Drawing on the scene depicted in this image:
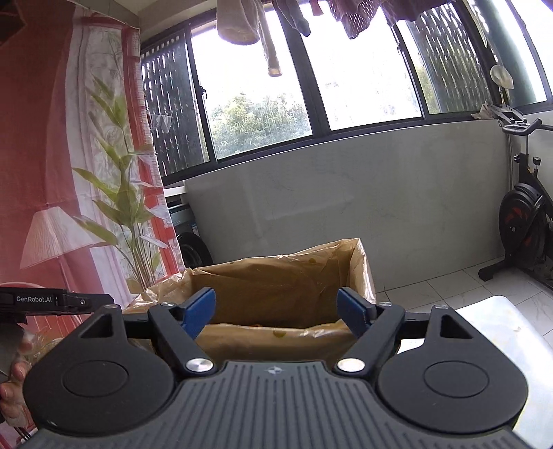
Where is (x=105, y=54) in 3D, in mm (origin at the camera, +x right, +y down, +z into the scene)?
(-620, -634, 626)

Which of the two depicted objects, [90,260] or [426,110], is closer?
[90,260]

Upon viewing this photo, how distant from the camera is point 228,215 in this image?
1627mm

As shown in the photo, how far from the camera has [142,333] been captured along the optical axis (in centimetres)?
8.0

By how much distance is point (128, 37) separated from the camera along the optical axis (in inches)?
28.76

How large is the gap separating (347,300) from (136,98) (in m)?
1.037

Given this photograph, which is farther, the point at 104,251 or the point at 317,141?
the point at 317,141

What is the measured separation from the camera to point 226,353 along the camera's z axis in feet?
0.675

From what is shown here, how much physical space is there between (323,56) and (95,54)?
4.583ft

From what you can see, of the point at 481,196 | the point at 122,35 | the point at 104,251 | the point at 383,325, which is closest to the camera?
the point at 383,325

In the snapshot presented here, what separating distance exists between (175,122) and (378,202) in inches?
60.66

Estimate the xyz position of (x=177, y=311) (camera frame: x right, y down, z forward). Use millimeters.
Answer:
(-40, 34, 96)

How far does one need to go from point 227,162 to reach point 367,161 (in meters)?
0.890

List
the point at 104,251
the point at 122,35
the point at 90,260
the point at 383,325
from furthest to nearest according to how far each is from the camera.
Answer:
the point at 122,35 → the point at 104,251 → the point at 90,260 → the point at 383,325

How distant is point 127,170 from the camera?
742 mm

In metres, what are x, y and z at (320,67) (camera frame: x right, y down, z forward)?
(0.306, -1.075, 1.465)

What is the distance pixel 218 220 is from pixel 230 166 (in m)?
0.356

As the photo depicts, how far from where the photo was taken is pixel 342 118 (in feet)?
5.019

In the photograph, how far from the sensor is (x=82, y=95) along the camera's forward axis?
55.4 cm

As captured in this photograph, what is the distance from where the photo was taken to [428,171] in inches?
54.22

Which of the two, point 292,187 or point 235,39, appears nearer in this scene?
point 235,39

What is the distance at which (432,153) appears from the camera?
134.8cm

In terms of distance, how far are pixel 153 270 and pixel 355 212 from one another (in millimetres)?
1164
